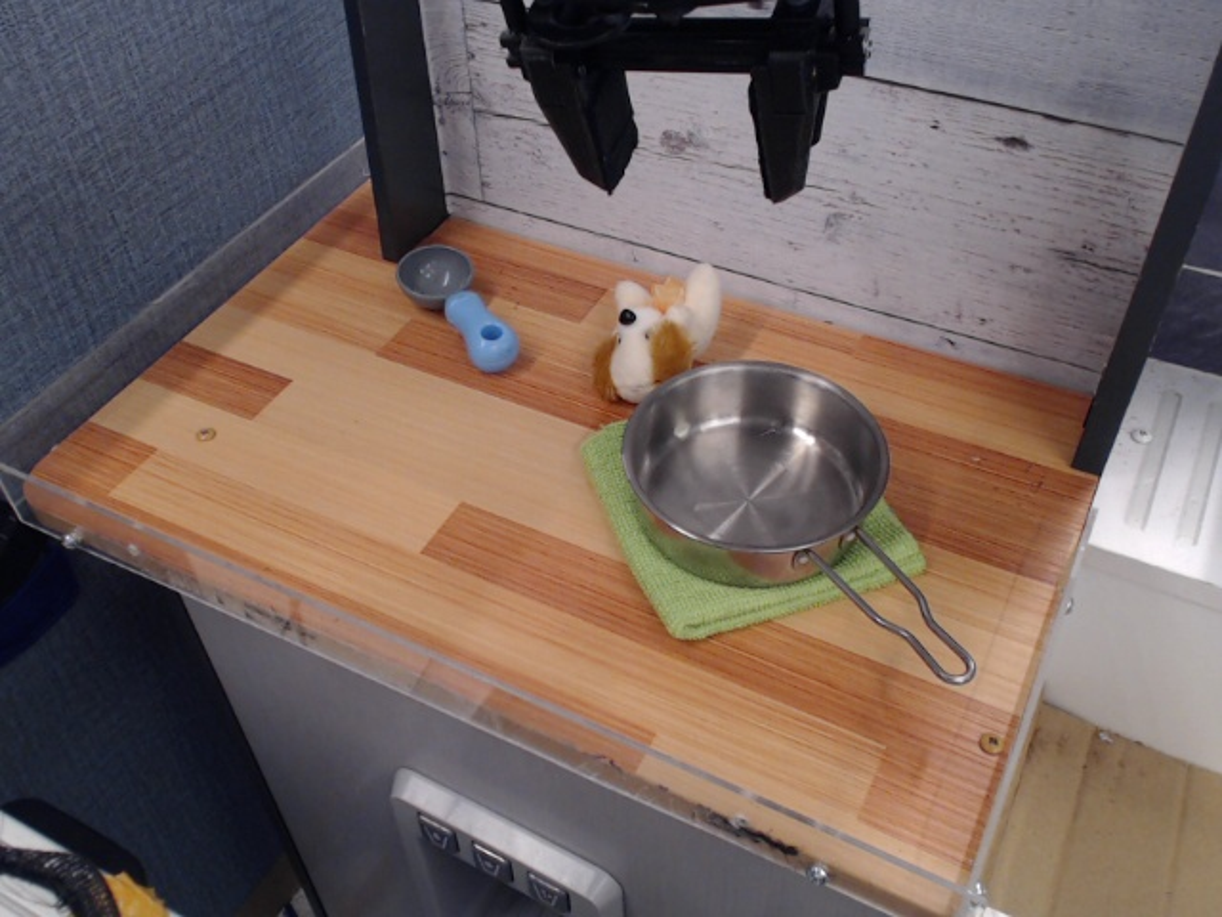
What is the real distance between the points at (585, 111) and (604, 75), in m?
0.018
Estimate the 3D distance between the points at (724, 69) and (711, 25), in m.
0.012
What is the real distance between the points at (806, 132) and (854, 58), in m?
0.022
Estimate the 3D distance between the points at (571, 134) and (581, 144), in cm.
0.4
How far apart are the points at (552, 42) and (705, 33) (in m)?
0.041
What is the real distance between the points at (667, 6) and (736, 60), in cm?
2.6
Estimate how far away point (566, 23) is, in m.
0.314
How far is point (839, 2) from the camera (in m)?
0.279
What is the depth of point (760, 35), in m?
0.296
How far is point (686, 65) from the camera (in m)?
0.308
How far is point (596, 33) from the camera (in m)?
0.314
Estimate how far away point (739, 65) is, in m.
0.302
